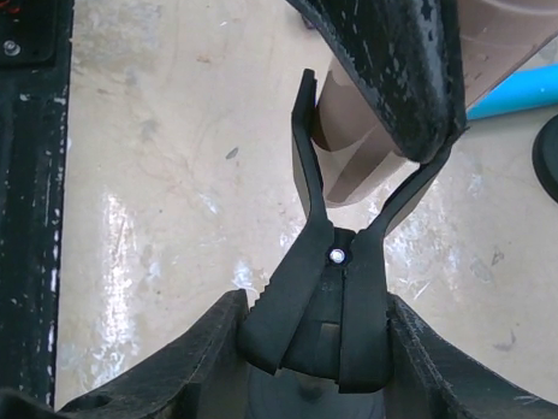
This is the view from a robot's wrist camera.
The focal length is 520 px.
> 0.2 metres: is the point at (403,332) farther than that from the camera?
No
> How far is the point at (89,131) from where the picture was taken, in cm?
47.3 centimetres
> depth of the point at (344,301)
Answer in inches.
4.8 inches
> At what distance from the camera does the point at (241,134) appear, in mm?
468 millimetres
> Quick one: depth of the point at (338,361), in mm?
117 millimetres
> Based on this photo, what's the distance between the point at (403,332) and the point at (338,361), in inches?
0.7 inches
